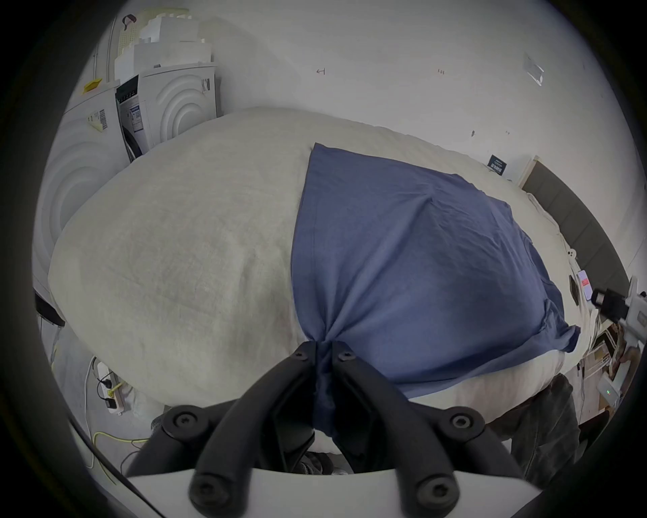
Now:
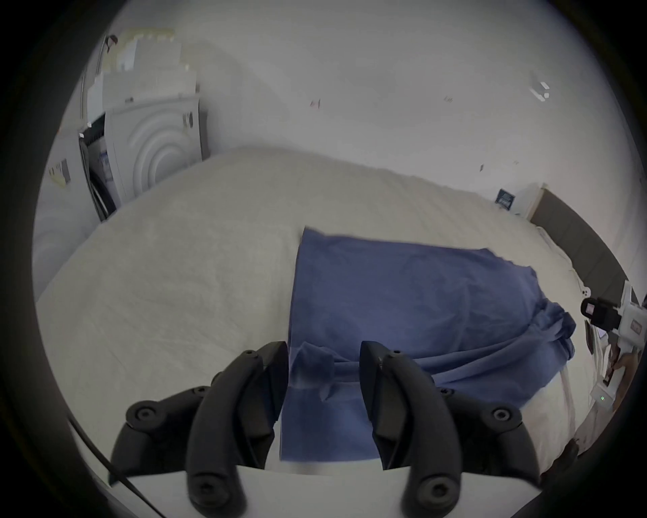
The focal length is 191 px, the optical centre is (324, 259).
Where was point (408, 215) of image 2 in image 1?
[408, 145]
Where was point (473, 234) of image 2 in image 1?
[465, 170]
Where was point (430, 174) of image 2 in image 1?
[426, 133]
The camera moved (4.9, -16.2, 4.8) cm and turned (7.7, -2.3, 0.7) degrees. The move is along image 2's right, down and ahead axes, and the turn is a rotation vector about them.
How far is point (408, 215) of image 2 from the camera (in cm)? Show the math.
In image 1: (408, 145)
Lens distortion: too large to triangulate
Estimated depth ≈ 44.6 cm
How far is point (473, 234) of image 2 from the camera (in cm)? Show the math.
In image 1: (465, 170)
Lens distortion: too large to triangulate
Estimated depth ≈ 44.9 cm
